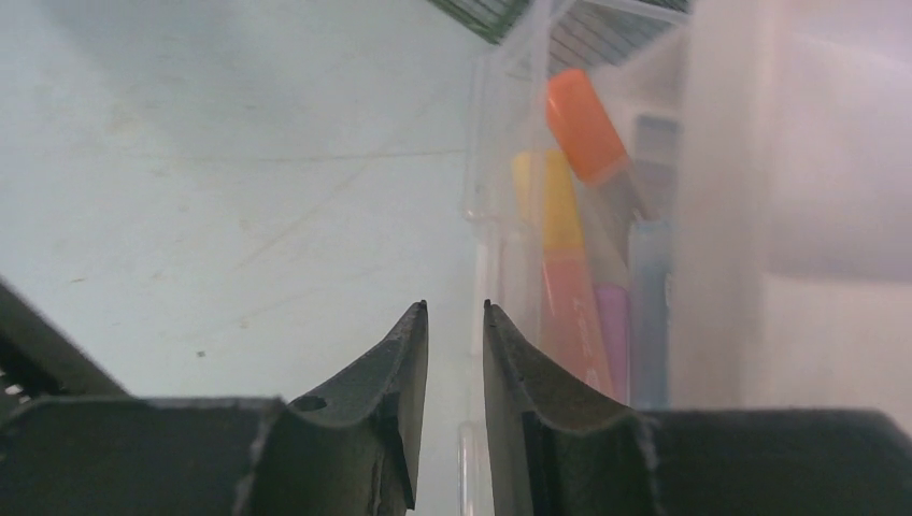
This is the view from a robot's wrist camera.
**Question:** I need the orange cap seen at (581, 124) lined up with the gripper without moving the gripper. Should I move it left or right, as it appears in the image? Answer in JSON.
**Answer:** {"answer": "left"}

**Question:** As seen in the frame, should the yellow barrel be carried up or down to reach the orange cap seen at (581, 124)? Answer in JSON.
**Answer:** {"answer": "up"}

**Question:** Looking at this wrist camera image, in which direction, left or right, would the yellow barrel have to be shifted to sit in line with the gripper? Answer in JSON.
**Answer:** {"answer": "left"}

